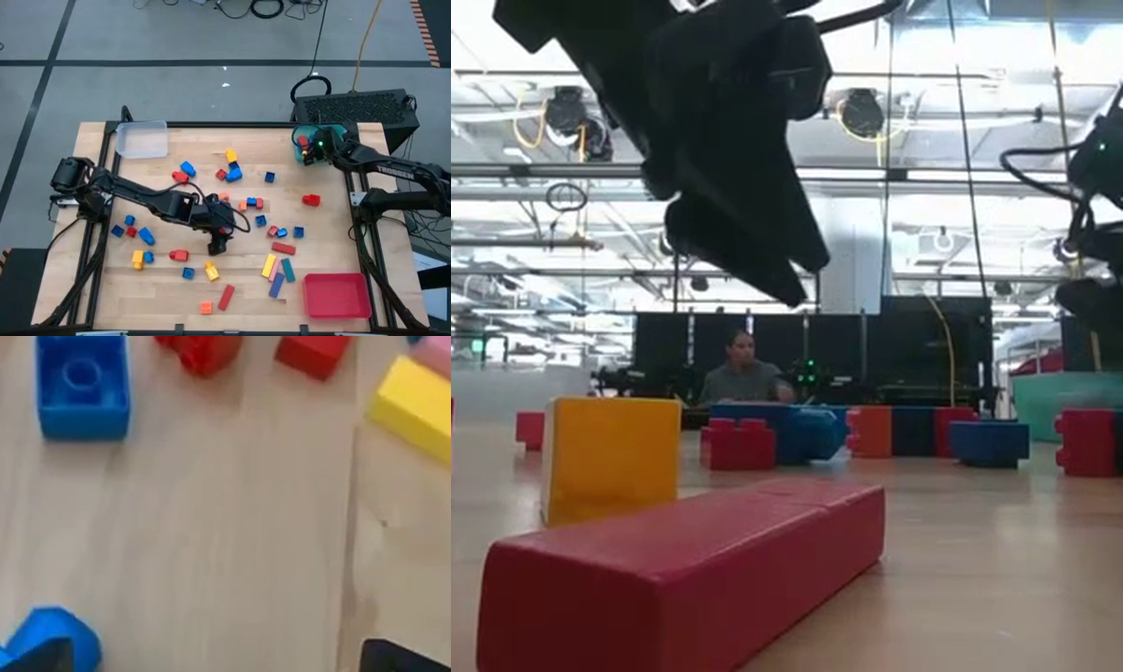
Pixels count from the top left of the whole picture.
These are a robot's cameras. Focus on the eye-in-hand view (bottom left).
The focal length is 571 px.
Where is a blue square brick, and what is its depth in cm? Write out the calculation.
Position in the image: (81, 384)
Opposite edges: (37, 387), (128, 387)
Size in the image = 128 - 37 = 91 px
True size ≈ 3.2 cm
Distance from the camera = focal length · true size / size in the image = 571 · 3.2 / 91 = 20.1 cm
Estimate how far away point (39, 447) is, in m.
0.21
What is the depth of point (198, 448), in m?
0.22
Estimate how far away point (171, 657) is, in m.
0.20
